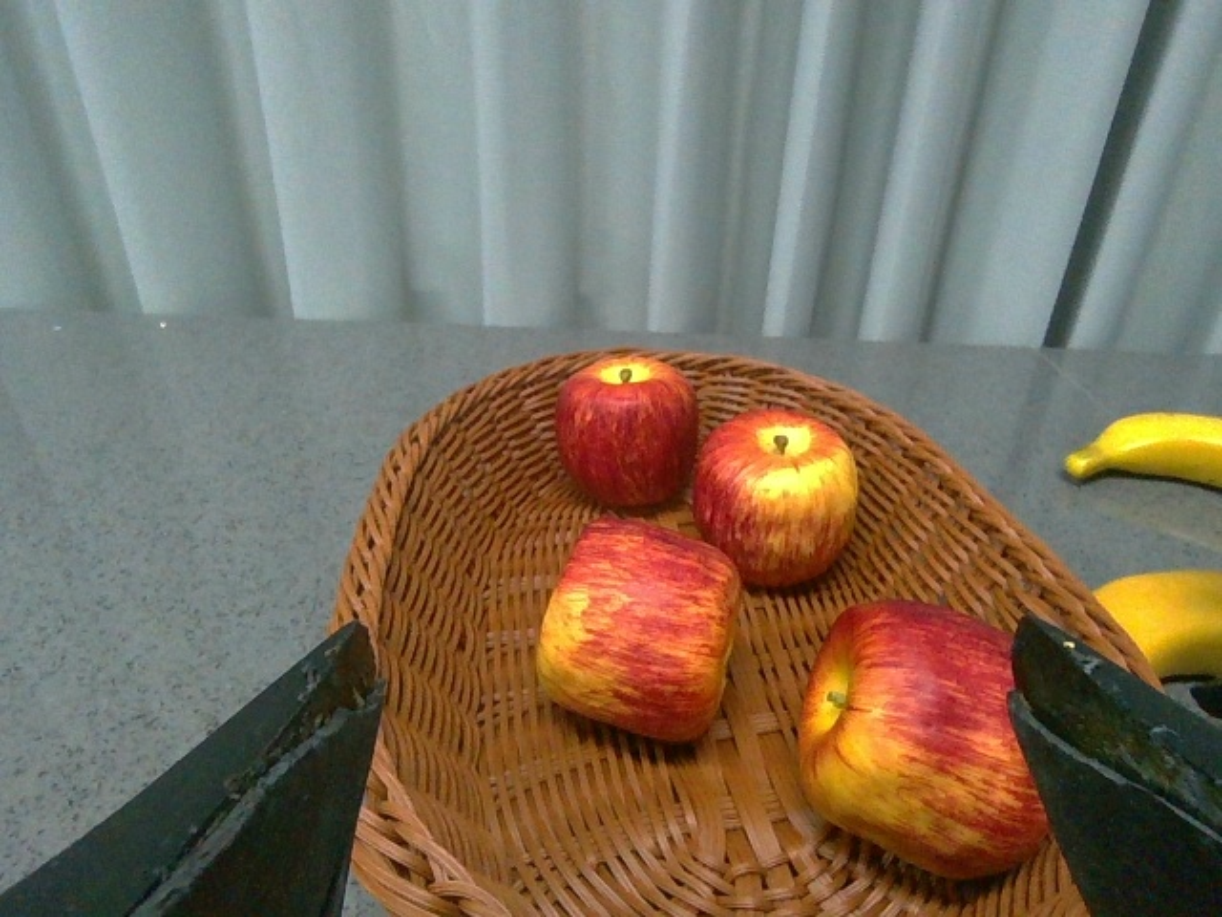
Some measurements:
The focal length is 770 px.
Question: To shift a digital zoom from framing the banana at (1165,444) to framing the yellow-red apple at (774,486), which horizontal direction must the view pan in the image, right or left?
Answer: left

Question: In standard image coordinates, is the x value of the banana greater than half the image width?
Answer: yes

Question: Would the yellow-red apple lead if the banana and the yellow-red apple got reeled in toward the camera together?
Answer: yes

